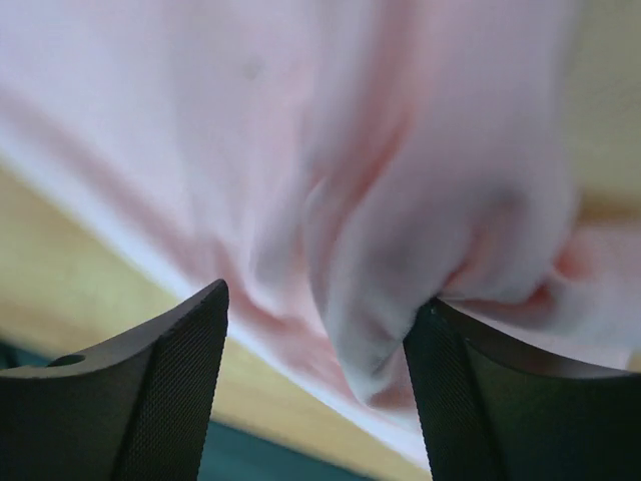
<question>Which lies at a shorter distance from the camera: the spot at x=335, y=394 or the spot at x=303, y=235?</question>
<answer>spot at x=303, y=235</answer>
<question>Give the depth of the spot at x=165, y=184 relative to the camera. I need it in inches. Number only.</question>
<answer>6.7</answer>
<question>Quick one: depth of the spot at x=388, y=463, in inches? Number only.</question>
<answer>8.7</answer>
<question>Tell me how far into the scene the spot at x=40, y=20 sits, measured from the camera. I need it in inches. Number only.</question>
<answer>5.6</answer>
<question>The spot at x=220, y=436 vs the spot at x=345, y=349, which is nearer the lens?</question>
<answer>spot at x=345, y=349</answer>
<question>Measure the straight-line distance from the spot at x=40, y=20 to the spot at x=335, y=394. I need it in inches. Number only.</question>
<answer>7.9</answer>
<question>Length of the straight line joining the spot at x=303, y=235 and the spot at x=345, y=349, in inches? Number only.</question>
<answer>2.1</answer>
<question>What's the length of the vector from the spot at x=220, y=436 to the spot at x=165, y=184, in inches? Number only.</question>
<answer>7.1</answer>
